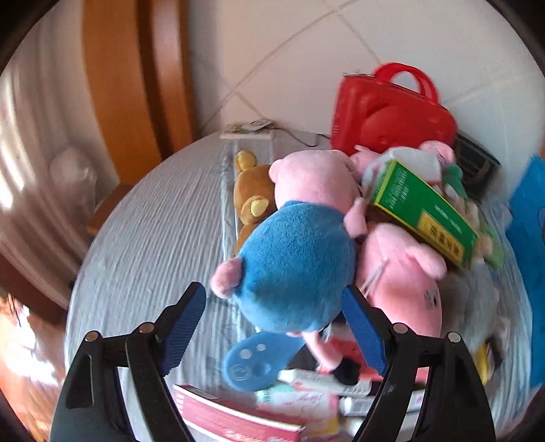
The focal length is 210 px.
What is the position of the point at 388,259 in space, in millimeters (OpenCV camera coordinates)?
(77, 20, 123)

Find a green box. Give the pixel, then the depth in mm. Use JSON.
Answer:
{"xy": [425, 214], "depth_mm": 164}

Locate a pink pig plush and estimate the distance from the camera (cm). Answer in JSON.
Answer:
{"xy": [300, 272], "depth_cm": 12.9}

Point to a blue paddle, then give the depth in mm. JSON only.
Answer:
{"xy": [258, 360], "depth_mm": 164}

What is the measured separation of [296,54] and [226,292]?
2.159ft

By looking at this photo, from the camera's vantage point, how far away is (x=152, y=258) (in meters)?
0.31

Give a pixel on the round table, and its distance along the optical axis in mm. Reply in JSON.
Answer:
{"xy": [159, 238], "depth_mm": 340}

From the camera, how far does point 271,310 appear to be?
12.6 cm

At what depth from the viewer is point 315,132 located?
640 millimetres

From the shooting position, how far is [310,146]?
0.54 meters

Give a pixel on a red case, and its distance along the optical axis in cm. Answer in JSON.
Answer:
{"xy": [391, 112], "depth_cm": 32.0}

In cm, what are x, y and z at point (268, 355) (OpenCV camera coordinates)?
(-0.3, 11.5, 16.5)

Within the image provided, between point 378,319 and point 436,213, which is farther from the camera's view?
point 436,213

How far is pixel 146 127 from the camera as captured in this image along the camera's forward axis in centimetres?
56.4

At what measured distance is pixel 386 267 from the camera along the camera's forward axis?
0.397ft

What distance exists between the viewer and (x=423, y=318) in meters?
0.10

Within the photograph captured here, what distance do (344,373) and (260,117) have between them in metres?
0.71

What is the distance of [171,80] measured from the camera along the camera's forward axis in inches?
18.64

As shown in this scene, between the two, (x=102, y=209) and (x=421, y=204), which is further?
(x=102, y=209)

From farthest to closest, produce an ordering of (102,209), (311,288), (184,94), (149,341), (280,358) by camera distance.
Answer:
(102,209), (184,94), (280,358), (311,288), (149,341)

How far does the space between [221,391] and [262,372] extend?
87mm

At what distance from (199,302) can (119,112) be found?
0.80 meters

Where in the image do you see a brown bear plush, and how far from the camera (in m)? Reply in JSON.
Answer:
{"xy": [253, 201], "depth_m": 0.220}
